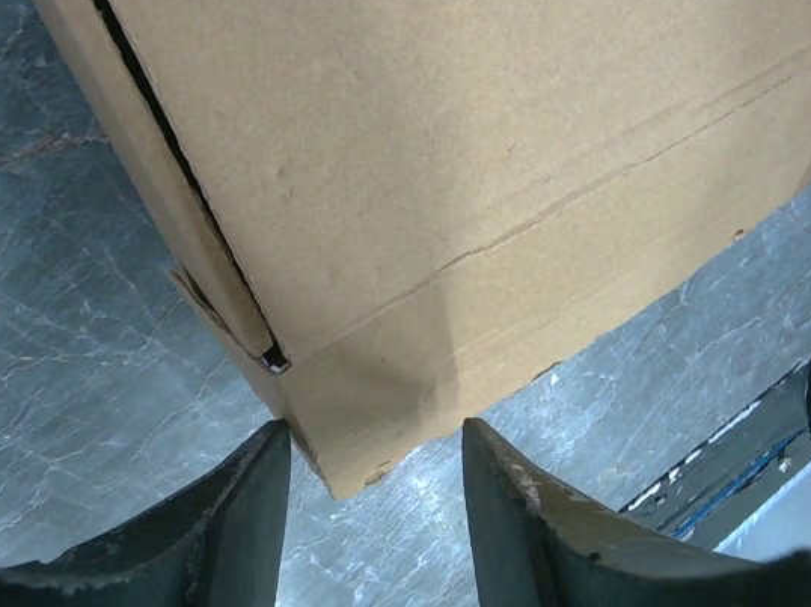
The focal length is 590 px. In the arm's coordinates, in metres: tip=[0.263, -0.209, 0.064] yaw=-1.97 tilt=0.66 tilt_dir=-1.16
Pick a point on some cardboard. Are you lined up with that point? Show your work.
Cardboard: pixel (410, 195)
Where the gripper would land, going straight down: (369, 428)
Gap right in the picture ≈ 0.002 m
Gap up in the picture ≈ 0.060 m
Picture right, in the arm's axes = (cos(yaw), sin(yaw)) = (cos(-1.97), sin(-1.97)) = (-0.389, -0.921)
Picture up, in the arm's axes = (-sin(yaw), cos(yaw)) = (0.921, -0.389)
Move = gap right × picture right + gap up × picture up = 0.002 × (-0.389, -0.921) + 0.060 × (0.921, -0.389) = (0.054, -0.025) m
Target = tip + move = (0.263, -0.209) + (0.054, -0.025) = (0.317, -0.234) m
Length of the move = √(0.054² + (-0.025)²) = 0.060 m
Lined up (within 0.02 m)? 0.060 ≥ 0.02, so no
